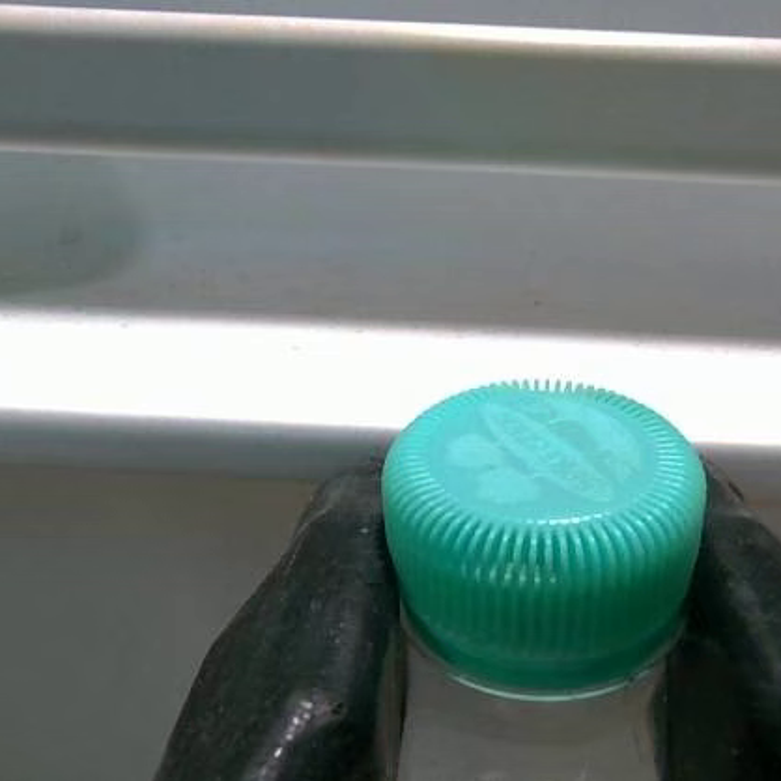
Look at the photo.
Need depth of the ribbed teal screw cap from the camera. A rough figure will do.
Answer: About 0.07 m
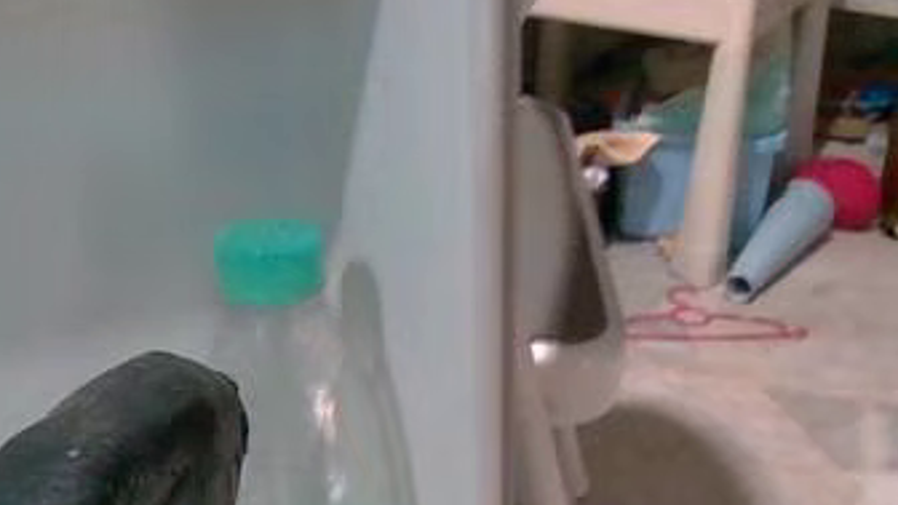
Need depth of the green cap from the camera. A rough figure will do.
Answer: About 0.30 m
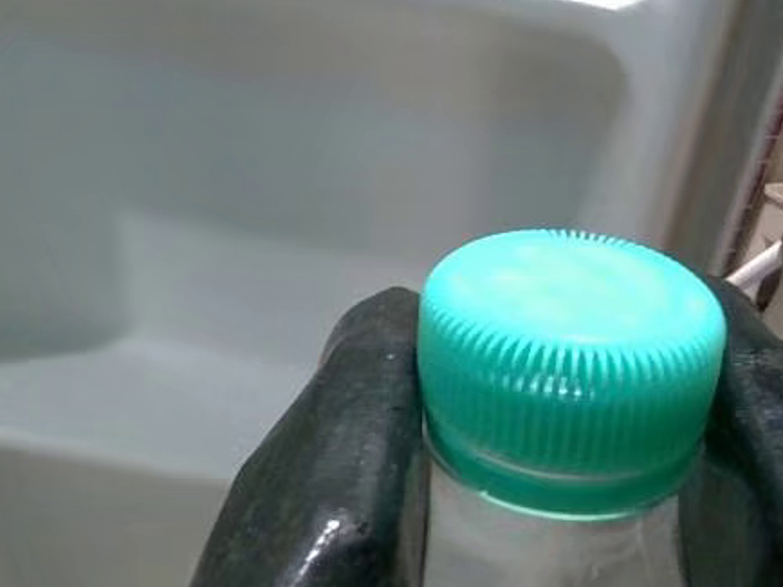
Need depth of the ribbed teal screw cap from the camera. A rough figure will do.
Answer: About 0.06 m
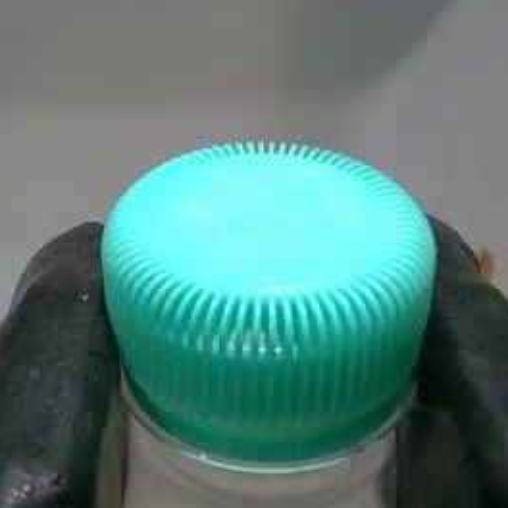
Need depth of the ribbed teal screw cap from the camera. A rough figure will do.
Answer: About 0.07 m
